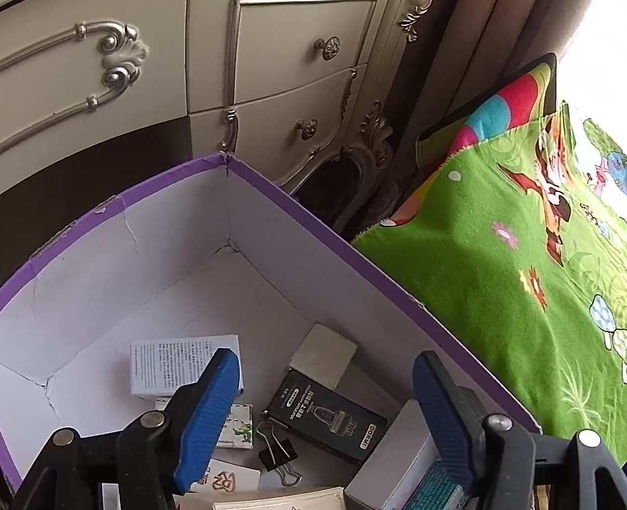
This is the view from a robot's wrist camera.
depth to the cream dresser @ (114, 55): 0.183m
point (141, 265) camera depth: 0.242m
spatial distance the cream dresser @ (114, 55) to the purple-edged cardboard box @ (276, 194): 0.170m
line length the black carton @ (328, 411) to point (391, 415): 0.071m
